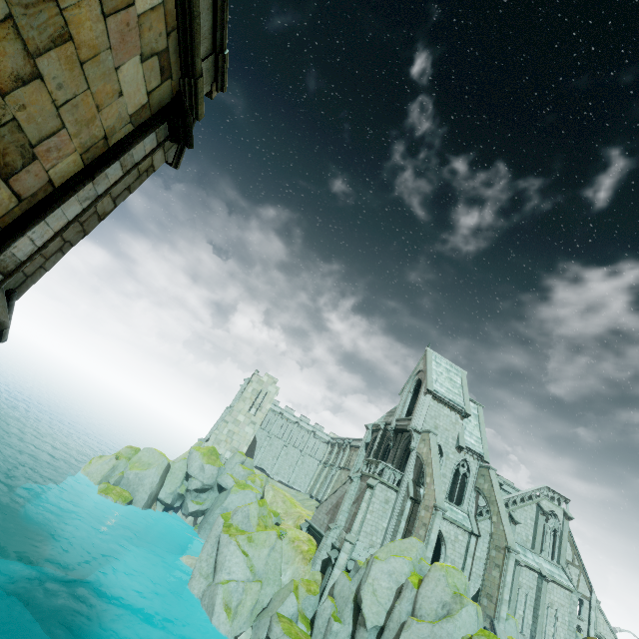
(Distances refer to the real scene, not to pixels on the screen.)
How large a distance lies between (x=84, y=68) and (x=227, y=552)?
29420mm

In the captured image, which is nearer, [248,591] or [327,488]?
[248,591]

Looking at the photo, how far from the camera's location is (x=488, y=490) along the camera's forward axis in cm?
2894

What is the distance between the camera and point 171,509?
40.4 metres

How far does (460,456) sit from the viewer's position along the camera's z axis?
102 feet

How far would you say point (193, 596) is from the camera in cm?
2398

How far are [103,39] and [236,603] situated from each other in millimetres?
30171

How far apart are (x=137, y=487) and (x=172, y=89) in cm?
4254

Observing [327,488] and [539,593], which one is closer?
[539,593]

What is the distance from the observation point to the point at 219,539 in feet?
86.2

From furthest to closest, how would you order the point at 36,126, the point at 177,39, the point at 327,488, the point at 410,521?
the point at 327,488, the point at 410,521, the point at 177,39, the point at 36,126

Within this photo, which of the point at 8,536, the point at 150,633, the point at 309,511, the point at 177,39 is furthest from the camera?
the point at 309,511

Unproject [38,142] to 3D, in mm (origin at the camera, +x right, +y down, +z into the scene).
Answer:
(-3818, -2407, 4340)

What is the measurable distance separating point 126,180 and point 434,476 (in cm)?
2807

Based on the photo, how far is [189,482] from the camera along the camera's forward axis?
40562 millimetres

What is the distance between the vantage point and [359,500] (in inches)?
1123

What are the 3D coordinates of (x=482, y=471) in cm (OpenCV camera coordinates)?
(1567, 1462, 3067)

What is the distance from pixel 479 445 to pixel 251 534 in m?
23.1

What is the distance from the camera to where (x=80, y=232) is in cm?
589

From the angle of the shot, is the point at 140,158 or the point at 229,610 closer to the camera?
the point at 140,158

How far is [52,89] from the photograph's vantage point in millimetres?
4117

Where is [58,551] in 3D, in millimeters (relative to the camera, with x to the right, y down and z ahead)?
(-22779, 20253, 27875)

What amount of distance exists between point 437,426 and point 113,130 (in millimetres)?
33165
